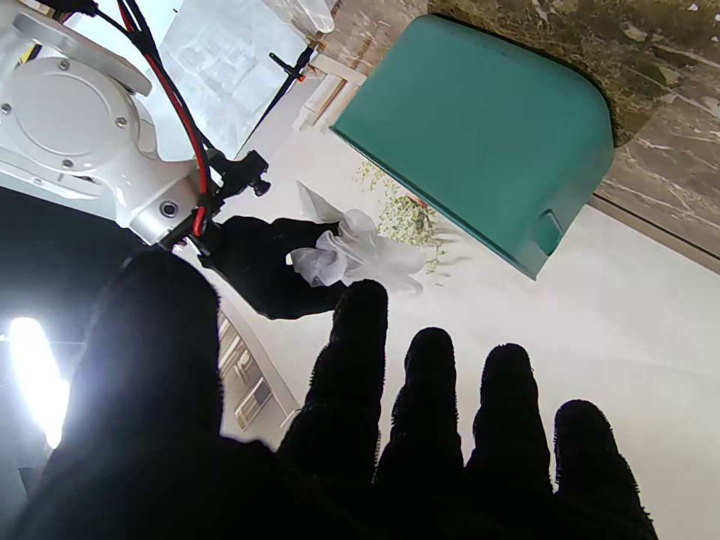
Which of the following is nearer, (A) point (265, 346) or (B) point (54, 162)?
(B) point (54, 162)

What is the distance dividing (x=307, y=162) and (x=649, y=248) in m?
0.817

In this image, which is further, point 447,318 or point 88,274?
point 88,274

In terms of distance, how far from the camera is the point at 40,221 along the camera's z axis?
3290 mm

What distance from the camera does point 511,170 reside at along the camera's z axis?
0.992 feet

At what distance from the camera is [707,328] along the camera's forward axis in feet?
1.562

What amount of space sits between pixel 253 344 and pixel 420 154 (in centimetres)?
78.7

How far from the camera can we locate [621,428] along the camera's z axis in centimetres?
50.4

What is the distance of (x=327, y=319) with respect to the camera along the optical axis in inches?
34.85

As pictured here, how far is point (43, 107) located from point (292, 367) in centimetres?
69.8

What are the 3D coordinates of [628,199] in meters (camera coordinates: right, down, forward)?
(0.323, -0.084, 0.467)

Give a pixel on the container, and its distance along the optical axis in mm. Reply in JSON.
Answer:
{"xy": [487, 127], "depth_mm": 318}

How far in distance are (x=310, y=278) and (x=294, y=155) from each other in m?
0.853

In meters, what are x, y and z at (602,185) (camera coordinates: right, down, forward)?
(0.303, -0.105, 0.487)

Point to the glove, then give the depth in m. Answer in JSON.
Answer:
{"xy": [356, 256], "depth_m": 0.369}

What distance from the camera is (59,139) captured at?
300mm

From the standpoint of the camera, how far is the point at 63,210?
3394 mm

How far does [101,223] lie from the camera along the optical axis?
11.404ft

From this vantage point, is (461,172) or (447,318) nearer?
(461,172)
